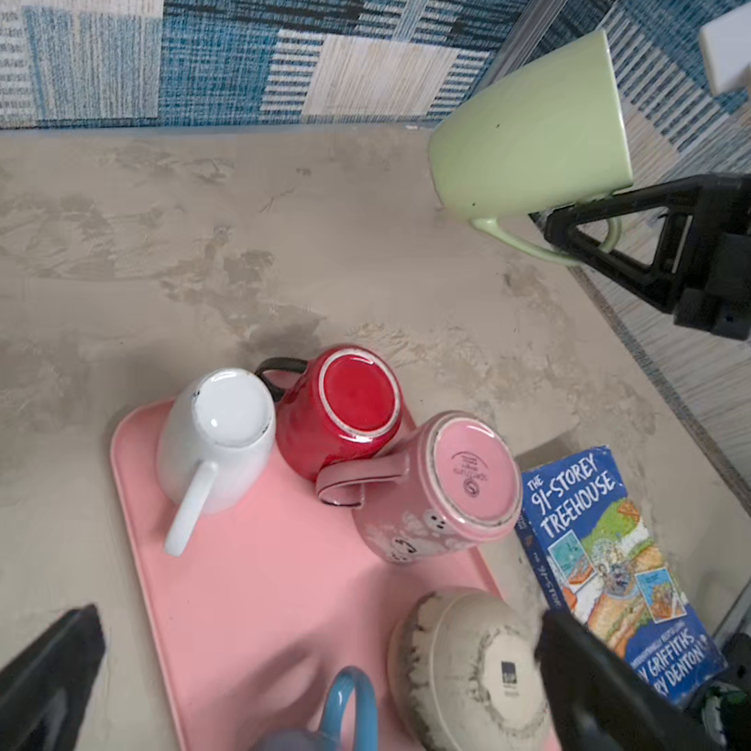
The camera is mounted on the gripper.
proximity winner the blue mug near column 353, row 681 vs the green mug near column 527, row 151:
the green mug
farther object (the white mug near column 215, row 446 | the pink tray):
the pink tray
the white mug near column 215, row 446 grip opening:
0.069 m
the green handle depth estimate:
0.299 m
